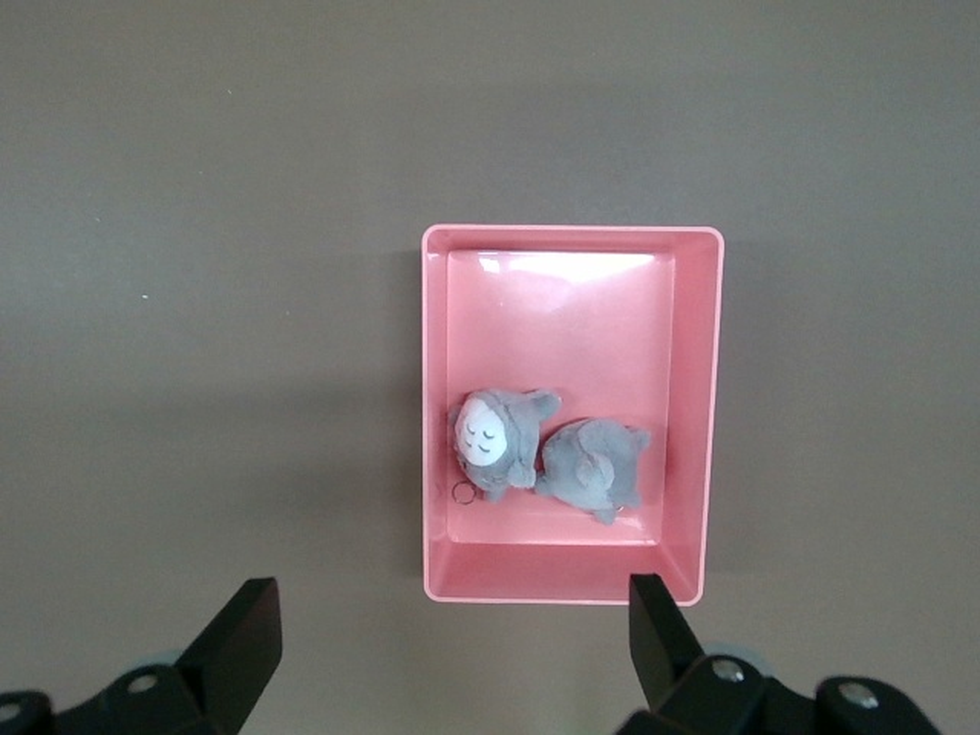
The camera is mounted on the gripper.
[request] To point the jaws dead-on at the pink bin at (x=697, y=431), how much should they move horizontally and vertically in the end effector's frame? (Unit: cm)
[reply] right by 19.1 cm and down by 3.4 cm
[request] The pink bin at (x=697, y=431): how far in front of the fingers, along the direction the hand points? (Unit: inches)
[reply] roughly 13.6 in
